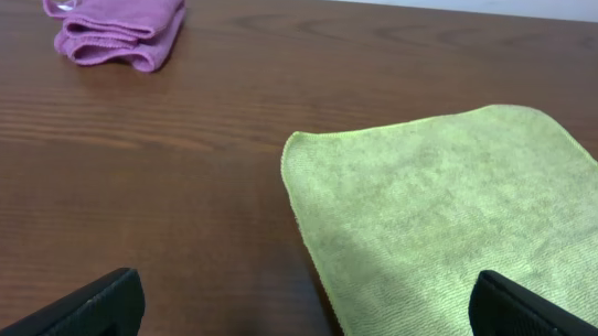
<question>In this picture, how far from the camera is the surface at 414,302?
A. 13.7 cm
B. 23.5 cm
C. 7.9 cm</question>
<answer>B</answer>
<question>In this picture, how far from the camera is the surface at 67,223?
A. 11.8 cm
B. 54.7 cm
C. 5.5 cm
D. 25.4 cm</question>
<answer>D</answer>
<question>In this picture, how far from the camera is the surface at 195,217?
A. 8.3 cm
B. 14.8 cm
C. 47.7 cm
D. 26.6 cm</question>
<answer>D</answer>
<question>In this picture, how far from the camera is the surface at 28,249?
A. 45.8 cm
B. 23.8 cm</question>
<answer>B</answer>
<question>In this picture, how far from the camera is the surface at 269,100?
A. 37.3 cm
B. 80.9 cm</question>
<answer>A</answer>
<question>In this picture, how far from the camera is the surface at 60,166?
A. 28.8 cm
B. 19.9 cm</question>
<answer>A</answer>
